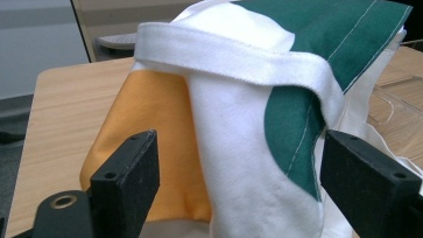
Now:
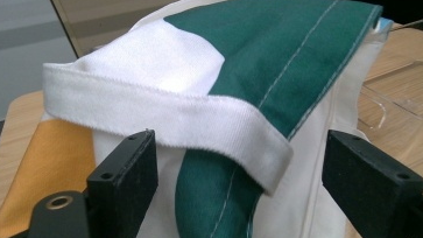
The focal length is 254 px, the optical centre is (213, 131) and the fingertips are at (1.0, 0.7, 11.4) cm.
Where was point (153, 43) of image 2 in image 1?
[230, 18]
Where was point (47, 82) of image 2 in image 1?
[151, 35]
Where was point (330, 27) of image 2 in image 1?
[375, 16]
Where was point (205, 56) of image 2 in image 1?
[274, 31]
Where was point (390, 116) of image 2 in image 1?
[398, 113]
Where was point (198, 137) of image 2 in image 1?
[289, 77]
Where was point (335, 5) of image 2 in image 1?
[376, 1]
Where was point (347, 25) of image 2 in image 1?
[389, 16]
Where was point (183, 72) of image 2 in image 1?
[260, 39]
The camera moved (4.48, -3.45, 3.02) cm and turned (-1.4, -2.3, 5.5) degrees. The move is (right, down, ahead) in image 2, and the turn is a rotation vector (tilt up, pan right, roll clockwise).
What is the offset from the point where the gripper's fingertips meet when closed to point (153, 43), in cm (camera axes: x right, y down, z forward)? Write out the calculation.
Match in image 1: (230, 18)
Lens distortion: small
Corrected for the turn = (230, 18) rotated by (1.4, 2.3, -5.5) degrees = (229, 9)
Shift in x = 229 - 153 = 76 px
Pixels from centre = 229 - 213 = 16 px
Depth = (focal length * move right - pixels from centre * move ahead) / shift = (254 * 4.48 - 16 * 3.02) / 76 = (1137.92 - 48.32) / 76 = 1089.6 / 76 = 14.3 cm
Right of the camera = (x - centre x) * depth / focal length = (153 - 213) * 14.3 / 254 = -3.4 cm
Down from the camera = (y - centre y) * depth / focal length = (43 - 131) * 14.3 / 254 = -5.0 cm
Offset = (right, down, depth) - fingertips = (-3.4, -5.0, 14.3) - (1.0, 0.7, 11.4) = (-4.4, -5.7, 2.9) cm
If I closed now, would that point be between the fingertips? no
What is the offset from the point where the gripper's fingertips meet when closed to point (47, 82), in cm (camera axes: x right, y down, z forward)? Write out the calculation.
Match in image 1: (151, 35)
Lens distortion: small
Corrected for the turn = (151, 35) rotated by (1.4, 2.3, -5.5) degrees = (152, 35)
Shift in x = 152 - 47 = 105 px
Pixels from centre = 152 - 213 = -61 px
Depth = (focal length * move right - pixels from centre * move ahead) / shift = (254 * 4.48 - (-61) * 3.02) / 105 = (1137.92 - (-184.22)) / 105 = 1322.14 / 105 = 12.6 cm
Right of the camera ≈ -8.4 cm
Down from the camera ≈ -2.5 cm
Offset = (right, down, depth) - fingertips = (-8.4, -2.5, 12.6) - (1.0, 0.7, 11.4) = (-9.4, -3.2, 1.2) cm
If I closed now, would that point be between the fingertips? no
